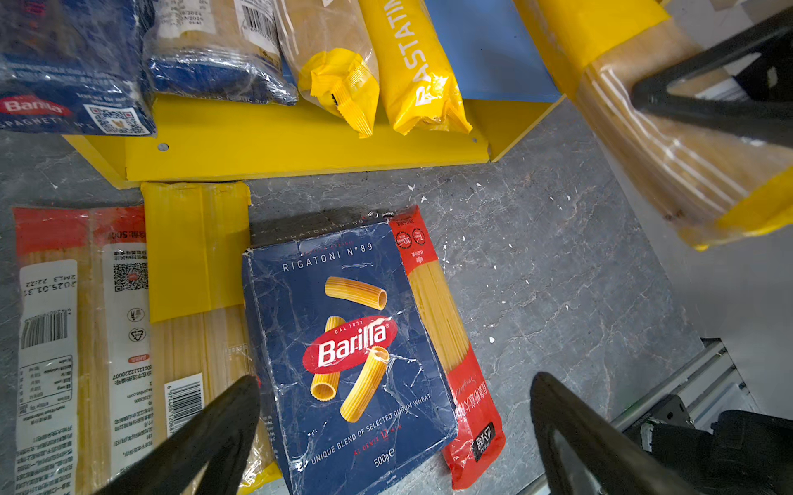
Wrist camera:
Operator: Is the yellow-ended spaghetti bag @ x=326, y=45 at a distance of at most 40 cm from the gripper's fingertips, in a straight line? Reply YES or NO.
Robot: YES.
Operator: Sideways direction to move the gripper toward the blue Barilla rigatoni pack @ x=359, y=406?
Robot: Left.
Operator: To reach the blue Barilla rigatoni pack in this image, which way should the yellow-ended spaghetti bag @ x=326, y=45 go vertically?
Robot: Down.
